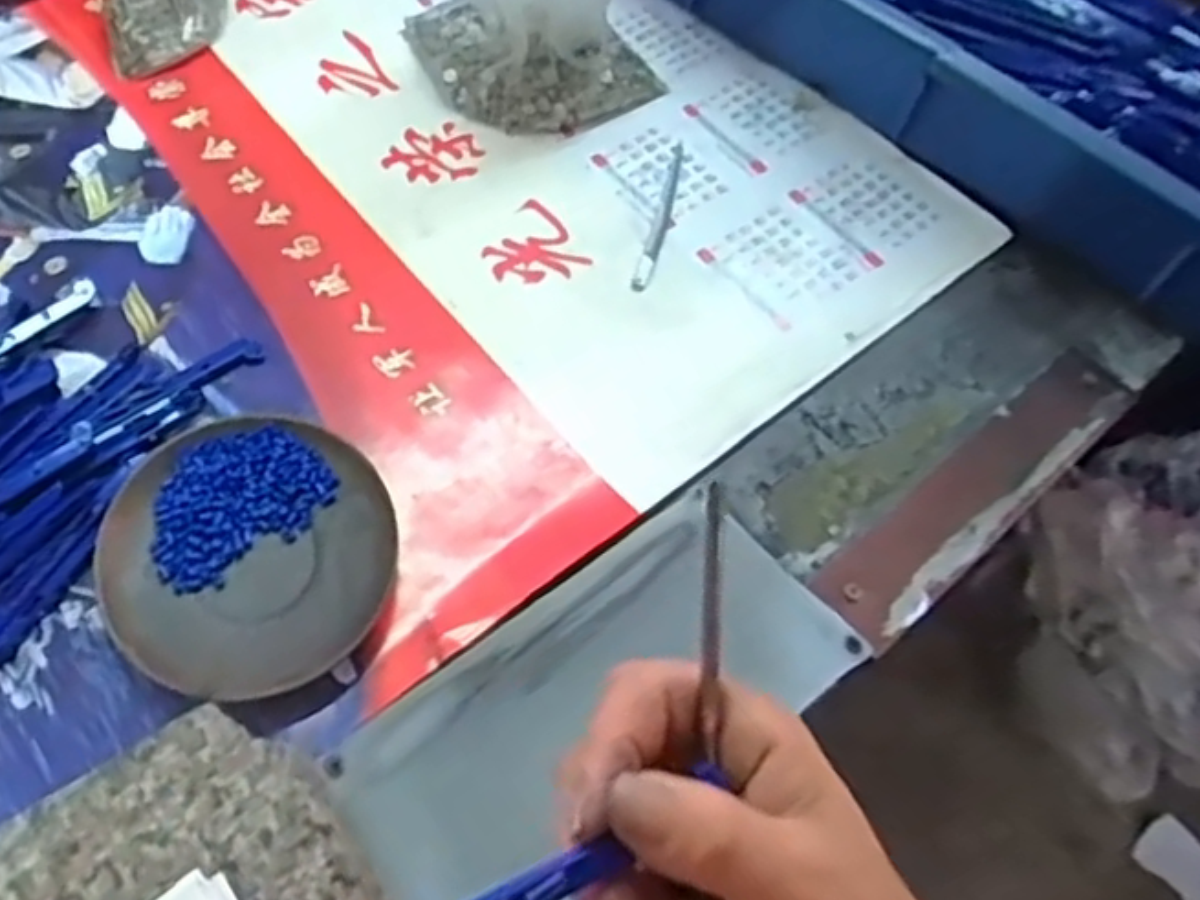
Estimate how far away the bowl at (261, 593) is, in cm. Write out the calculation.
Edge pixels: (93, 560), (398, 560)
Real size across the view ≈ 12.2 cm
Size in pixels = 398 - 93 = 305 px
Focal length ≈ 1060 px
Depth = focal length × real size / size in pixels = 1060 × 12.2 / 305 = 42.4 cm
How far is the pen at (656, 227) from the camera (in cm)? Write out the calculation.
Edge pixels: (683, 145), (638, 292)
Real size across the view ≈ 8.1 cm
Size in pixels = √((683 - 638)² + (292 - 145)²) = 154 px
Depth = focal length × real size / size in pixels = 1060 × 8.1 / 154 = 55.8 cm
